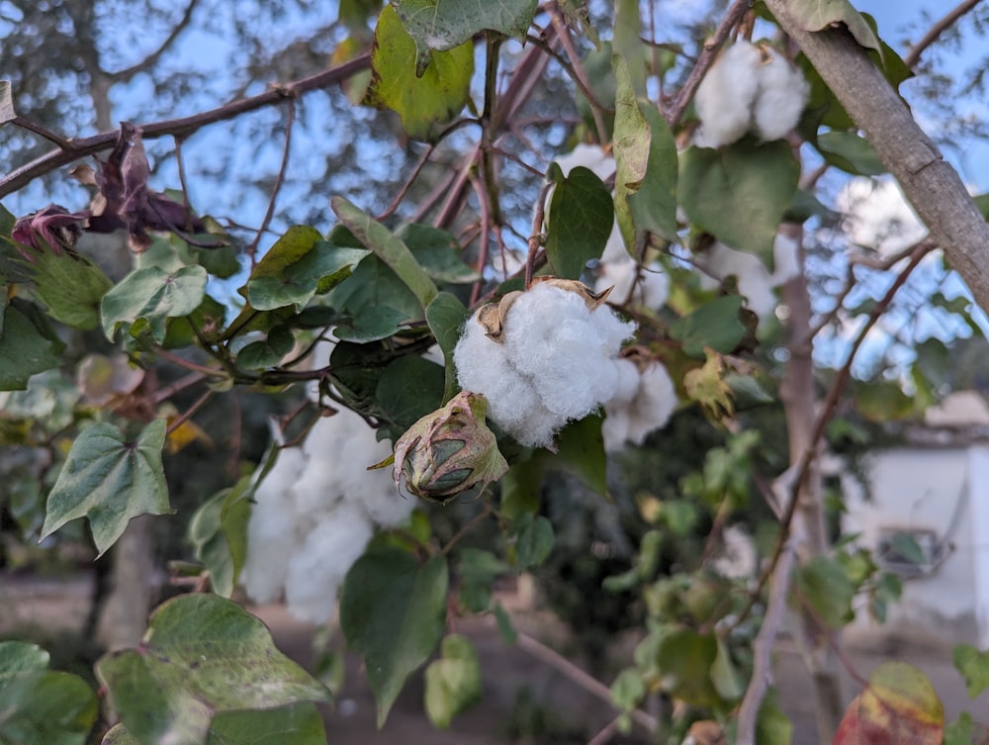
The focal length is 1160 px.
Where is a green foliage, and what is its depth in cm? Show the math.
Pixel: (394, 617)
Edge pixels: (380, 726), (400, 550)
Apparent span = √((400 - 380)² + (726 - 550)²) = 177 px
True span ≈ 8.3 cm
Depth = focal length · true span / apparent span = 1160 · 8.3 / 177 = 54.4 cm
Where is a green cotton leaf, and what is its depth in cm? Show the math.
Pixel: (642, 165)
Edge pixels: (620, 58), (652, 231)
Apparent span = √((652 - 620)² + (231 - 58)²) = 176 px
True span ≈ 6.7 cm
Depth = focal length · true span / apparent span = 1160 · 6.7 / 176 = 44.2 cm
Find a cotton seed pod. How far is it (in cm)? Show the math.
Pixel: (449, 450)
Edge pixels: (399, 488), (486, 423)
Apparent span = √((486 - 399)² + (488 - 423)²) = 109 px
True span ≈ 3.7 cm
Depth = focal length · true span / apparent span = 1160 · 3.7 / 109 = 39.4 cm
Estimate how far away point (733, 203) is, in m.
0.54
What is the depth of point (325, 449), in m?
0.56
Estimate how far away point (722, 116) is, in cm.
54.9
